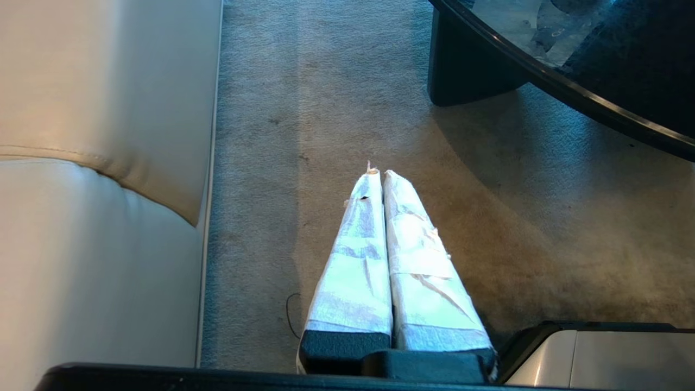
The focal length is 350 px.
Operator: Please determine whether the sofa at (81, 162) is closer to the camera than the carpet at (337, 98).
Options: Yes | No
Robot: Yes
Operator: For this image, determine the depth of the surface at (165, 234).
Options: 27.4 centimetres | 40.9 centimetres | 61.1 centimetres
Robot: 40.9 centimetres
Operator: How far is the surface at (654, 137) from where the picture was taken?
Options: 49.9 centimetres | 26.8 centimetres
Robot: 26.8 centimetres
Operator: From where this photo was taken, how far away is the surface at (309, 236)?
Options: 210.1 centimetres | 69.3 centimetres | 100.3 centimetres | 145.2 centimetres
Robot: 69.3 centimetres
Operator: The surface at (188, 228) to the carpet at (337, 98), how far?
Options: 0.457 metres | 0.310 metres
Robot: 0.457 metres
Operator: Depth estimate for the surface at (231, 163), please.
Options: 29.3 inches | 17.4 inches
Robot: 29.3 inches
